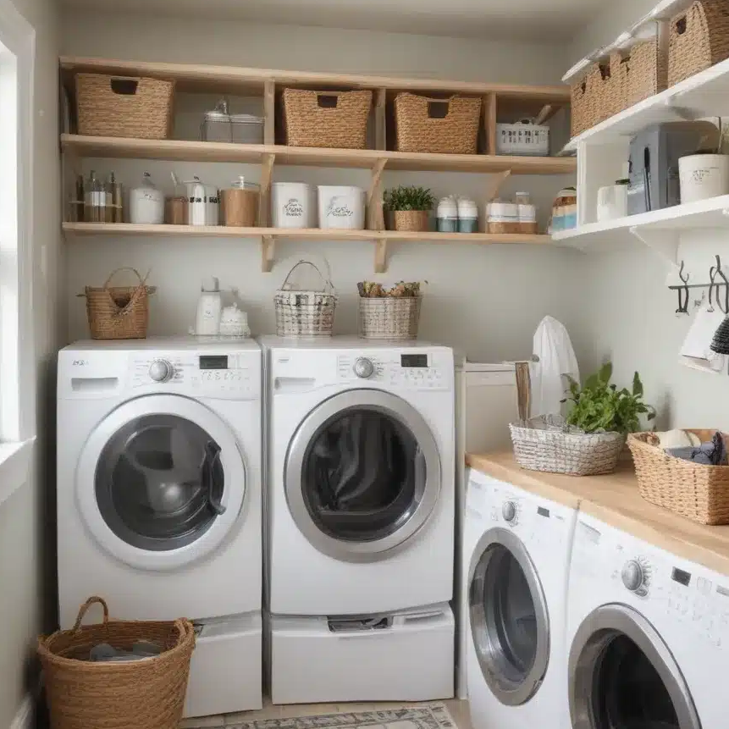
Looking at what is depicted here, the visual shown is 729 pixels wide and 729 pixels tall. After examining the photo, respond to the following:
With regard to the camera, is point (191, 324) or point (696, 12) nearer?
point (696, 12)

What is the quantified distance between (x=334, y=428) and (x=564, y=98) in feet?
5.20

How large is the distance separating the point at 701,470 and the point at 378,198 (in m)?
1.82

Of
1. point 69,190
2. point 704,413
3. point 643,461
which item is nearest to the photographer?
point 643,461

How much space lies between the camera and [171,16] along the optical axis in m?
3.38

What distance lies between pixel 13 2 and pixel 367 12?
1.33 metres

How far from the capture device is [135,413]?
9.02ft

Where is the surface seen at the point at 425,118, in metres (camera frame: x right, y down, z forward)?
(0.22, -0.89, 3.26)

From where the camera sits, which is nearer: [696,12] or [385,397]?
[696,12]

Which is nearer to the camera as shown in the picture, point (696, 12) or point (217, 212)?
point (696, 12)

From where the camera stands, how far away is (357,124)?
10.6 ft

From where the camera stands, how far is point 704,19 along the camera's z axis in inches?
89.0

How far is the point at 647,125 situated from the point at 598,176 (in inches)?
14.5

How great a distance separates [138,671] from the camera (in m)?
2.45

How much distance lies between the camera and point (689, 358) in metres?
2.56

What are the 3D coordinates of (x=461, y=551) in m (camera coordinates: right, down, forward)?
(0.33, 0.63, 3.01)

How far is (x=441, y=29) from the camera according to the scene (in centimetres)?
349

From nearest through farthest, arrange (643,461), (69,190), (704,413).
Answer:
1. (643,461)
2. (704,413)
3. (69,190)

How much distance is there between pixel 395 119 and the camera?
131 inches

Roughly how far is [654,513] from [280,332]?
1.64m

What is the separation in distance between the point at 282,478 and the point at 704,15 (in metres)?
1.78

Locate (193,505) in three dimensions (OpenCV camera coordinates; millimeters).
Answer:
(-543, 449, 2849)

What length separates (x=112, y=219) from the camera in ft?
10.5
